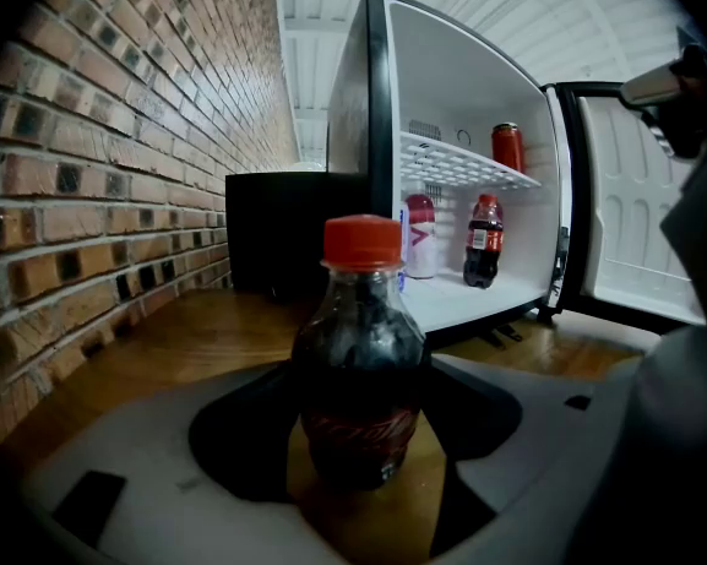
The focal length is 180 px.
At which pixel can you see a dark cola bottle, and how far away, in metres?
(360,362), 0.079 metres

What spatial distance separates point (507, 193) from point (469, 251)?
20.1 cm

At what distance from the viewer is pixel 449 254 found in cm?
41.2

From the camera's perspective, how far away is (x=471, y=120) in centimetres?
31.6

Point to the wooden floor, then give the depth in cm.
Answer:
[202,324], 26.6 cm

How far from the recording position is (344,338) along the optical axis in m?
0.084

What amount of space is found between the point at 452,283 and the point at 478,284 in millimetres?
45

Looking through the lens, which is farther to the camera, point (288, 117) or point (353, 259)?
point (288, 117)

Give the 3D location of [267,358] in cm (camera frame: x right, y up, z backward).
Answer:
(-10.6, -9.6, -21.1)

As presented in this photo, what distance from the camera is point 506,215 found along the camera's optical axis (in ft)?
1.075

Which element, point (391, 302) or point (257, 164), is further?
point (257, 164)

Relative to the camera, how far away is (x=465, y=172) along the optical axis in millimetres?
248

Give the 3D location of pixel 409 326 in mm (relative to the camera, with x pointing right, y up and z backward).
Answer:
(29, -23, -93)

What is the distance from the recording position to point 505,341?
0.231 metres

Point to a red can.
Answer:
[510,147]

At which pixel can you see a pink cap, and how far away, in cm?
[419, 208], 30.5 cm

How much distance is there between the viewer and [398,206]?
14.4 centimetres

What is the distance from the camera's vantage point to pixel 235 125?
21.36 inches

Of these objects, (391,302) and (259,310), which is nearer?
(391,302)

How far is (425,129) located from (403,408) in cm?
48.5

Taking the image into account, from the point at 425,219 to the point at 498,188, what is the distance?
0.200m
